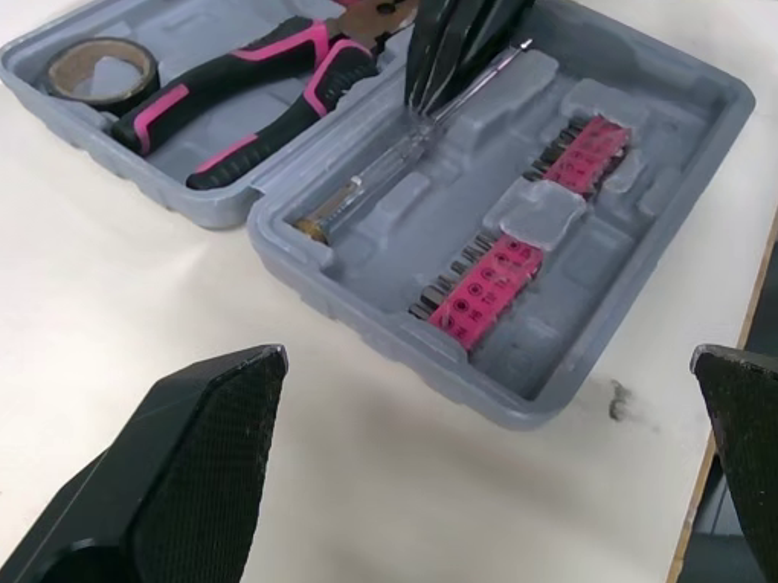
[request] Using screen coordinates where y increases downward, is the dy needed to move a cursor from the tape roll to the pink bit strip negative or positive?
A) positive
B) negative
[reply] A) positive
[request] If the image were flipped horizontally, which would be further left, the tape roll or the pink bit strip?
A) the pink bit strip
B) the tape roll
[reply] A) the pink bit strip
[request] To swap the places of the pink bit strip and the tape roll, which way in the image must the pink bit strip move, right or left?
A) left
B) right
[reply] A) left
[request] In pixel coordinates where y counts downward from the top row, which of the tape roll or the pink bit strip has the smaller y value?
A) the tape roll
B) the pink bit strip
[reply] A) the tape roll
